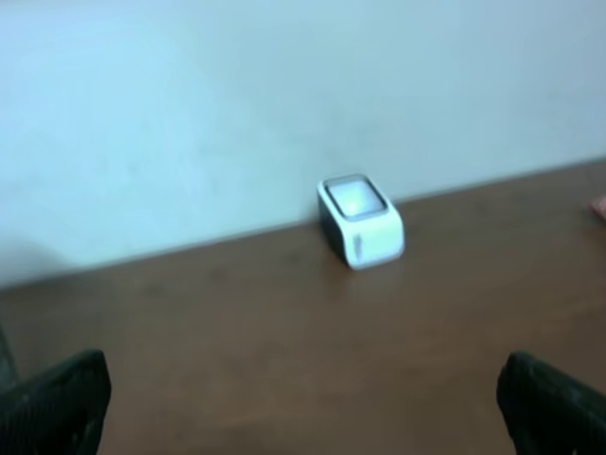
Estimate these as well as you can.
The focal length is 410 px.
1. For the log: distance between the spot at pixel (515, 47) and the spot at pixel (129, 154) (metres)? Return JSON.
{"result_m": 0.634}
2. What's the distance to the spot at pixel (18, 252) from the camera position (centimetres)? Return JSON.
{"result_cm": 57.3}
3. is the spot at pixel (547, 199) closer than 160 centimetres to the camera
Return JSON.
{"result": true}
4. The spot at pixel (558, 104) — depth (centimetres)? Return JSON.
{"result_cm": 75.3}
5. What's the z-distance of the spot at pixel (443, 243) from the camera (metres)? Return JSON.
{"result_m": 0.603}
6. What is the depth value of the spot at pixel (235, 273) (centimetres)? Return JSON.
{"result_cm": 56.9}
